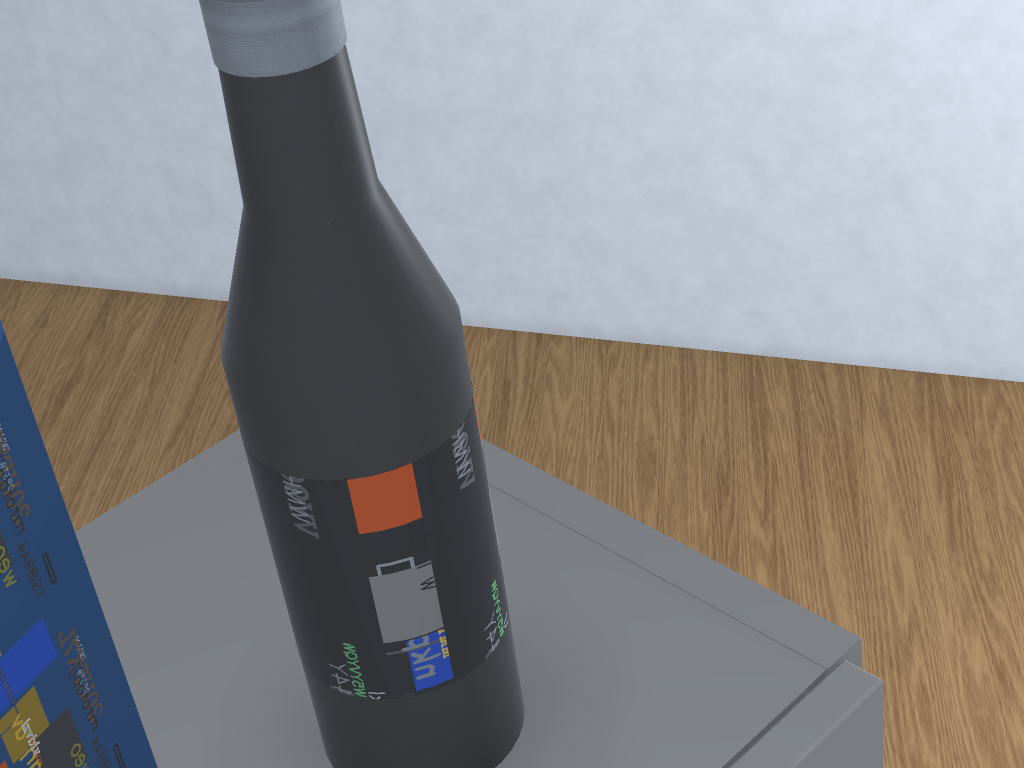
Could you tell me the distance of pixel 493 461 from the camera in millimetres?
592

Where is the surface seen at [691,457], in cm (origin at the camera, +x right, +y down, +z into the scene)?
(33.3, 13.6, 312.5)

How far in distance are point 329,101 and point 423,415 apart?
0.08m

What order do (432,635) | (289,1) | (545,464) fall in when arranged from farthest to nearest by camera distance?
(545,464) → (432,635) → (289,1)

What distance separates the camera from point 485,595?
448 mm

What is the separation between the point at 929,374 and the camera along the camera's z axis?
10.650ft

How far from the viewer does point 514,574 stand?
0.54 metres

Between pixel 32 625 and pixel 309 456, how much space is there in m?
0.08

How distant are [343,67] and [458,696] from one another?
0.18 m

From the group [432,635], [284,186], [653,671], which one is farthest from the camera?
[653,671]

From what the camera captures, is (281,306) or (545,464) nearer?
(281,306)

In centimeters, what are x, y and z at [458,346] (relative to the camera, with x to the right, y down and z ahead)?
(-1.3, -0.9, 41.1)

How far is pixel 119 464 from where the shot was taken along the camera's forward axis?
3320 mm

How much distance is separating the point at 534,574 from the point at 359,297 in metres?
0.18

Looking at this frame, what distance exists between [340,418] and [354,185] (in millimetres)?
55

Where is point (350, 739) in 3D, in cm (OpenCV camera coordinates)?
(-4.5, 9.8, 46.4)

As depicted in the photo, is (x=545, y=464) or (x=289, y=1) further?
(x=545, y=464)

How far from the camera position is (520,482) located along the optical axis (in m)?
0.58

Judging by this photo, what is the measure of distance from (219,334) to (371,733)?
10.732 feet

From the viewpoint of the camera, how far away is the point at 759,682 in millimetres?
492

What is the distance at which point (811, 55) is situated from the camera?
2949 millimetres

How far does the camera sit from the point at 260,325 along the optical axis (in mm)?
392

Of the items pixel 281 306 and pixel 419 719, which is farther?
pixel 419 719
